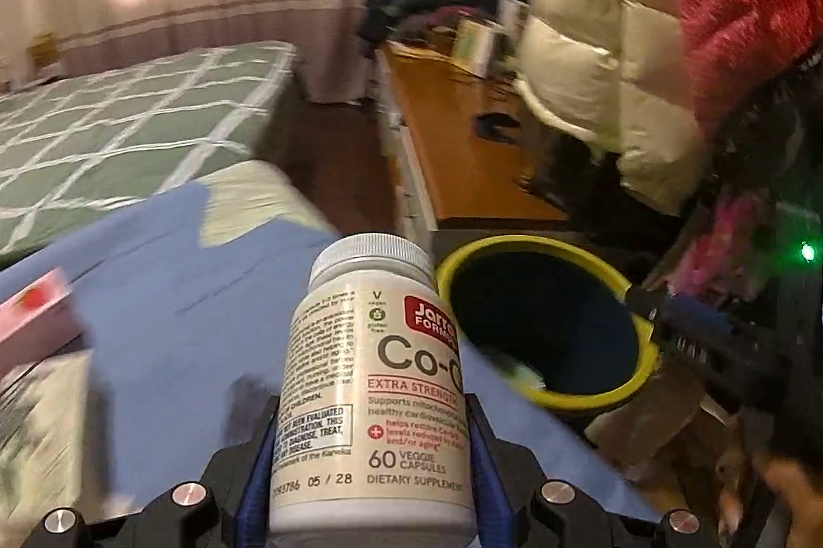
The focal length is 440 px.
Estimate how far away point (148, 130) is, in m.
1.10
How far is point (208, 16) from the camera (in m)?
2.40
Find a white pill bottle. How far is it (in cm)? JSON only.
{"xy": [371, 456], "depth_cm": 8.0}
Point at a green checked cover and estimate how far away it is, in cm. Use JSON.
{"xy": [23, 170], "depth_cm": 101.2}
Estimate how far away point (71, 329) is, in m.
0.29
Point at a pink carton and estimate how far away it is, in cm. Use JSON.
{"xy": [35, 323], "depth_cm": 26.9}
